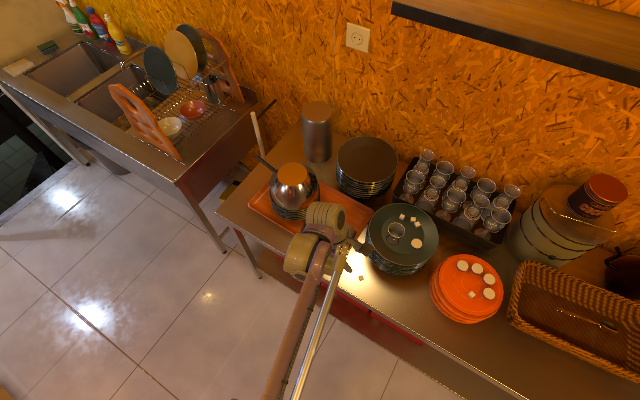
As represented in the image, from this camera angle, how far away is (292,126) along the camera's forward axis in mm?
1589

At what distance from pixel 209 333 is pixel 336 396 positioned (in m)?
0.804

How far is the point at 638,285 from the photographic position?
3.461ft

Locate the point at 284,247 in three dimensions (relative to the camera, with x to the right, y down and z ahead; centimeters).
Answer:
(-13.8, 18.4, 124.3)

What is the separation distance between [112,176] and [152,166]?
4.411ft

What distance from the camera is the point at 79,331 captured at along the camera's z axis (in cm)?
190.4

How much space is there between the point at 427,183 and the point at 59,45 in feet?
7.722

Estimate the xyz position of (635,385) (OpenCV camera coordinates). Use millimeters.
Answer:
(967, 569, 983)

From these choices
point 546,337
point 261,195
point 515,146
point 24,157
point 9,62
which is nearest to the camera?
point 546,337

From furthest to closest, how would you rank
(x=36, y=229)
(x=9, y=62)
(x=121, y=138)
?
1. (x=36, y=229)
2. (x=9, y=62)
3. (x=121, y=138)

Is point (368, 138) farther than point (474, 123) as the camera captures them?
Yes

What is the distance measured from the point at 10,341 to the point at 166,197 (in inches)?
47.15

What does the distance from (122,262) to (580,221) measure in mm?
2427

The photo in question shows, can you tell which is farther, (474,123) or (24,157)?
(24,157)

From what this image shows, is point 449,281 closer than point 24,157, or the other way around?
point 449,281

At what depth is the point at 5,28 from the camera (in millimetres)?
1828

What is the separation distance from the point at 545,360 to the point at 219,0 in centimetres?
179.6

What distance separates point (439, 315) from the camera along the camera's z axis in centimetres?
110.0

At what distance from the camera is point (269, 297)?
1.996m

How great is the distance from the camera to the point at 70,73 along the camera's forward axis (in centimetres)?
206.1

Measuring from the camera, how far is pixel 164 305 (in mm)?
1978

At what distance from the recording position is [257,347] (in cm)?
184.4

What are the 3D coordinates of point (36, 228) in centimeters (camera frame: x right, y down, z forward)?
(-201.3, 20.2, 227.8)
